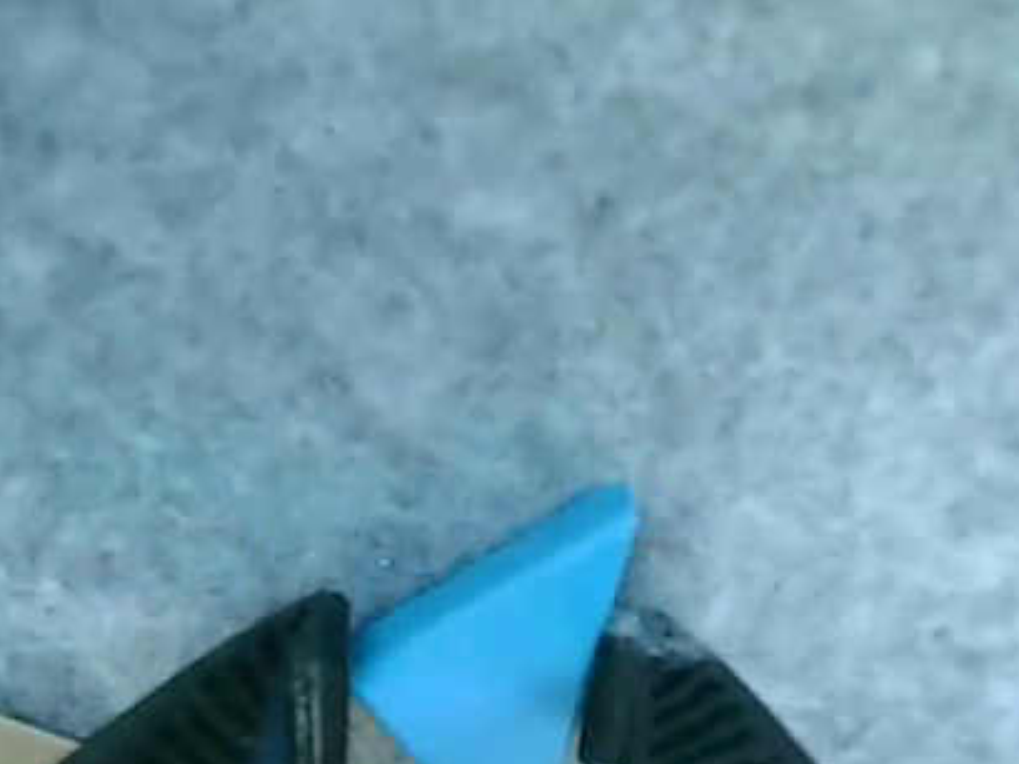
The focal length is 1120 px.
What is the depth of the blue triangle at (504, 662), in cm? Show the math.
Actual span ≈ 2.3 cm
Opposite edges: (366, 623), (585, 686)
Span in the image = √((585 − 366)² + (686 − 623)²) = 228 px
Distance = focal length × actual span / span in the image = 1120 × 2.3 / 228 = 11.3 cm
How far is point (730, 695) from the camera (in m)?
0.103
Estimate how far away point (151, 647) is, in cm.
12.2
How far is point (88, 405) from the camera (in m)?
0.110
